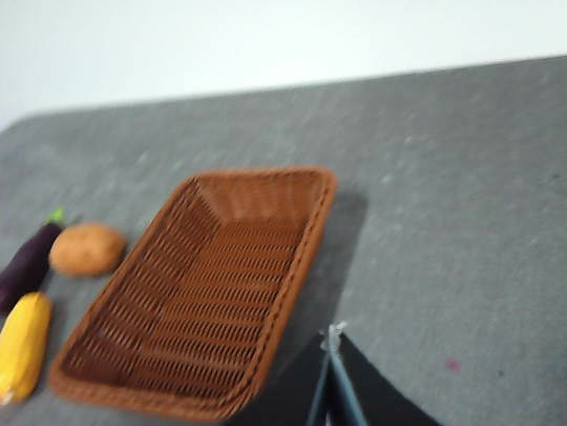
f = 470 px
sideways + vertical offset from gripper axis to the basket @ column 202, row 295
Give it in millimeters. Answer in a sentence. To center the basket @ column 202, row 295 on the tool axis, the gripper moves 137 millimeters to the left and 147 millimeters down.
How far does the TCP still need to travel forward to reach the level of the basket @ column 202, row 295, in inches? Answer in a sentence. The gripper's remaining advance to be level with the basket @ column 202, row 295 is 12.8 inches.
